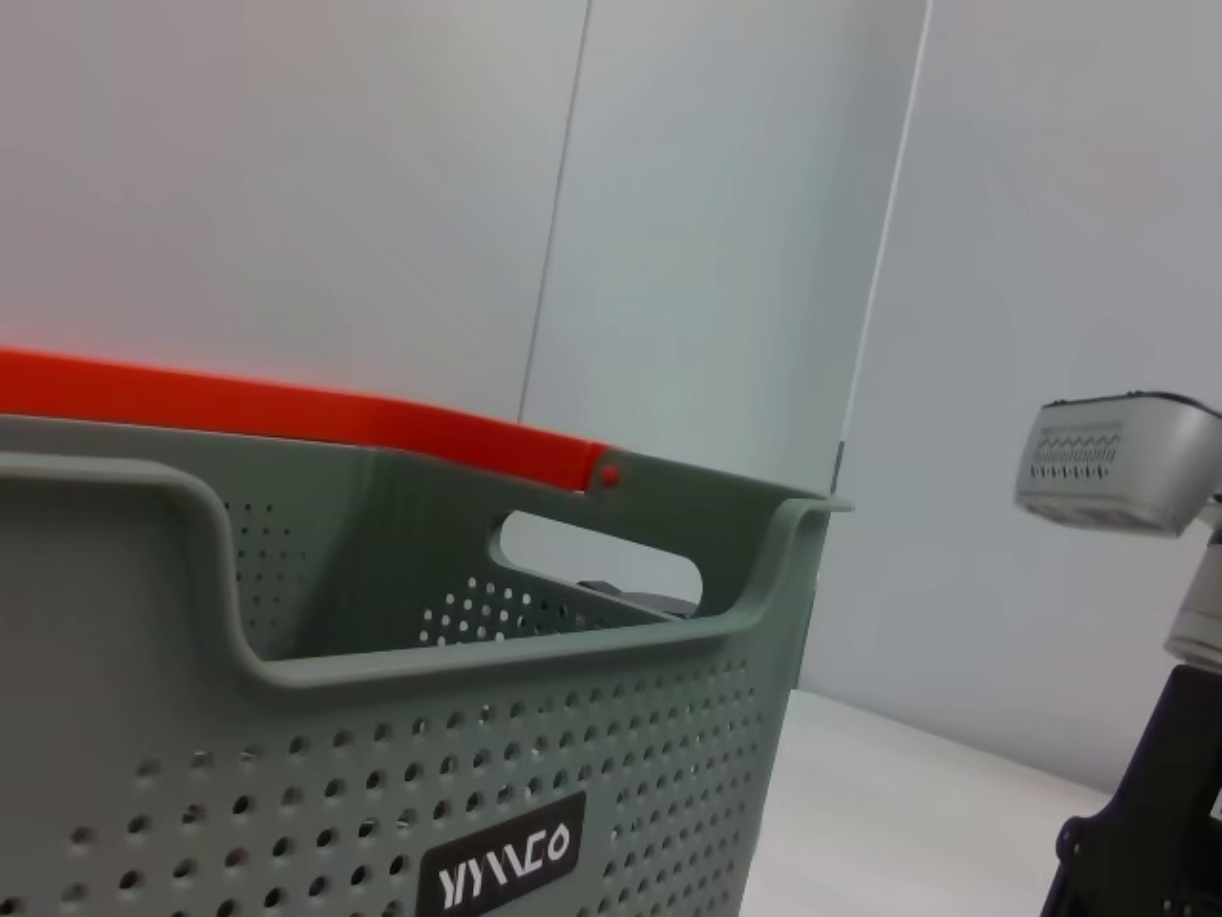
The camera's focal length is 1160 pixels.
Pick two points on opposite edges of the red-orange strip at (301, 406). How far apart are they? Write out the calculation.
Physical size ≈ 2.3 cm
Edge pixels: (297, 439), (304, 388)
Size in the image = √((304 − 297)² + (439 − 388)²) = 51 px
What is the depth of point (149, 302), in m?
0.462
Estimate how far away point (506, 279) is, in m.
0.615
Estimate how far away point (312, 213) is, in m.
0.512
